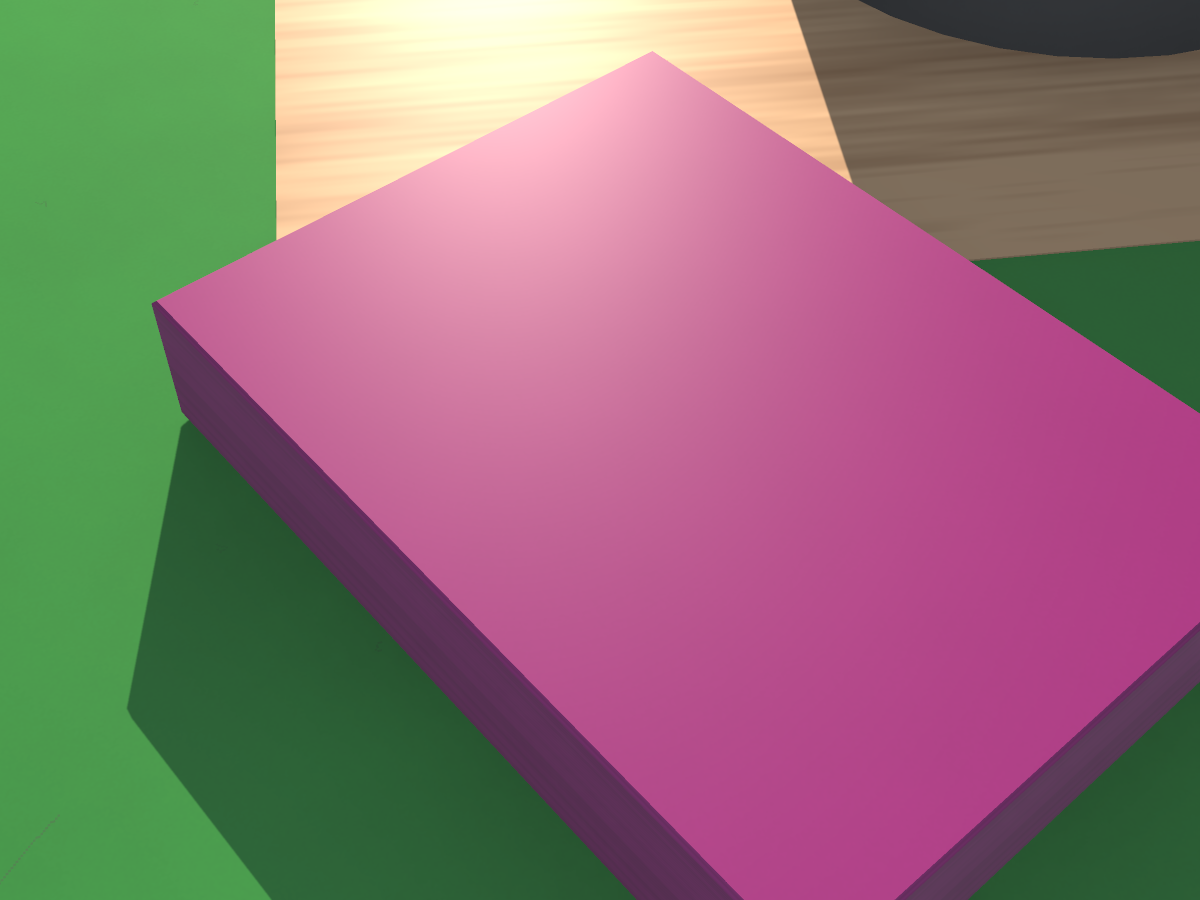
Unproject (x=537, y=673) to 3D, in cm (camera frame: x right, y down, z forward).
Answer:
(-0.9, 3.3, 23.2)

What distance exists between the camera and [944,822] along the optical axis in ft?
0.710

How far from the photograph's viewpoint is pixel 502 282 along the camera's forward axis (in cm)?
28.9

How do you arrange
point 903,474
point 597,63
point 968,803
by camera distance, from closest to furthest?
point 968,803 → point 903,474 → point 597,63

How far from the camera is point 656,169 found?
0.311 m

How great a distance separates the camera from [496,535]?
249 millimetres

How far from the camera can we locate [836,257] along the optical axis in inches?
11.58

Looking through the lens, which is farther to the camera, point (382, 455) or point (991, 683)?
point (382, 455)

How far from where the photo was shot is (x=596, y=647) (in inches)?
9.26

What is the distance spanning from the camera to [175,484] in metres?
0.296

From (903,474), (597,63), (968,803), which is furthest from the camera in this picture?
(597,63)

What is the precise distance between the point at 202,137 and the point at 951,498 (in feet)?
0.672

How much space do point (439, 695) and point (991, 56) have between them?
0.743 ft

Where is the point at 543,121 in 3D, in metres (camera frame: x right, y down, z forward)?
(-0.012, -0.068, 0.321)

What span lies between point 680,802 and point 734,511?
0.176 ft

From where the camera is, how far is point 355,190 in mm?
354

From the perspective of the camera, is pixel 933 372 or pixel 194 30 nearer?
pixel 933 372

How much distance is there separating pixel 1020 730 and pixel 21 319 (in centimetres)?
21.8

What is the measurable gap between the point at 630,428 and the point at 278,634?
0.072 metres

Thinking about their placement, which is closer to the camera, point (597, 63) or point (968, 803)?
point (968, 803)

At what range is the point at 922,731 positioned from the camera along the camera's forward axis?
0.742 ft

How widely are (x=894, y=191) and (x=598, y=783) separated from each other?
0.180 metres

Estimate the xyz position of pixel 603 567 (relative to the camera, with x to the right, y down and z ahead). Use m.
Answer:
(0.001, 0.018, 0.245)
